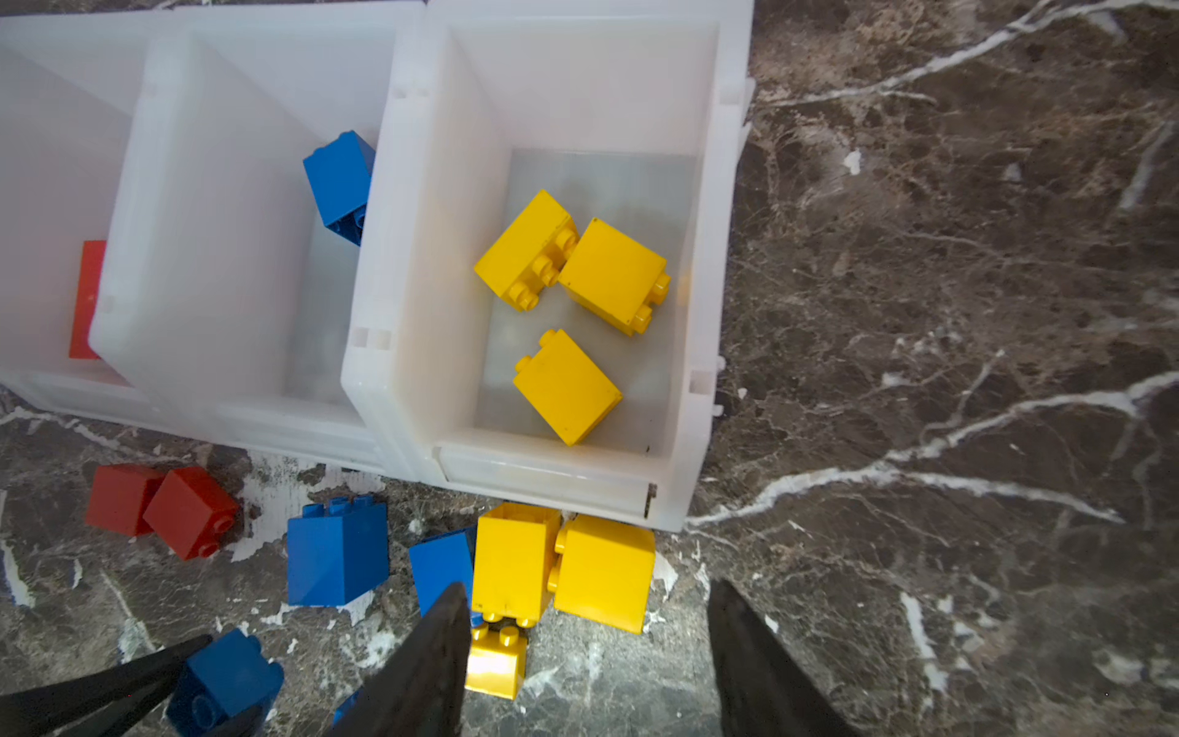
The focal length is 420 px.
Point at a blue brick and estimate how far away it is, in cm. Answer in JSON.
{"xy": [231, 679], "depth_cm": 16.7}
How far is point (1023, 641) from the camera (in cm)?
17.5
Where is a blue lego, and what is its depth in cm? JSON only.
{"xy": [338, 541], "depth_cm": 19.6}
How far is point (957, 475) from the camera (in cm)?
18.5
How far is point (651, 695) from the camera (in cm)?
19.8
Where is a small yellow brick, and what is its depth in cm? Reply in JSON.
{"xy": [616, 280], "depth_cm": 18.2}
